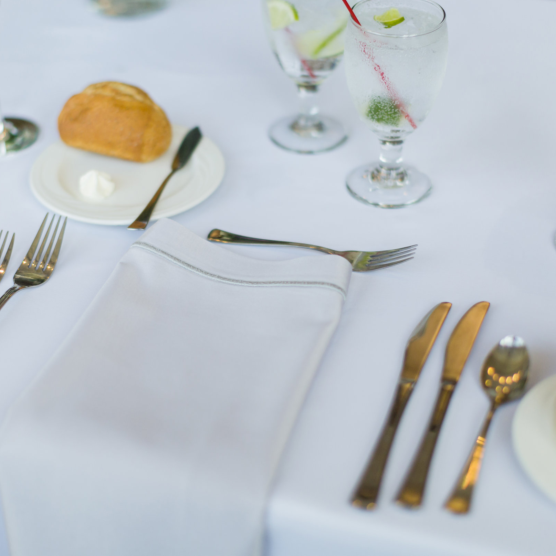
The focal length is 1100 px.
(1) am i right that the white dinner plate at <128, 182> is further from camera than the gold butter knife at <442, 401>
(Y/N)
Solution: Y
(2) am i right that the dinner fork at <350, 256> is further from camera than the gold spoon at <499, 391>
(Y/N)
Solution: Y
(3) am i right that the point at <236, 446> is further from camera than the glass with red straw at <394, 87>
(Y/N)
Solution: N
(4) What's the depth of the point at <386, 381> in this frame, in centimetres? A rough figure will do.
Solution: around 75 centimetres
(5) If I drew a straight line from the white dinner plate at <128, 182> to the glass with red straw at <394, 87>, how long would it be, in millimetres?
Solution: around 247 millimetres
